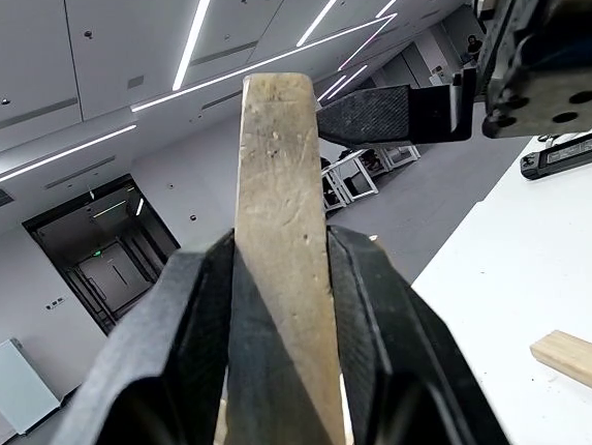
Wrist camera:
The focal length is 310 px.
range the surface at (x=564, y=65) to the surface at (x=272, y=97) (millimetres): 85
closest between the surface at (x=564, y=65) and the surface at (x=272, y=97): surface at (x=564, y=65)
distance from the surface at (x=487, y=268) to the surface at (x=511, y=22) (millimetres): 598
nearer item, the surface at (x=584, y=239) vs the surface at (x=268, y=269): surface at (x=268, y=269)
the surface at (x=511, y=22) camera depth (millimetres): 87
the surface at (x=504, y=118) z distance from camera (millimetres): 102
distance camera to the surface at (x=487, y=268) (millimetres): 585
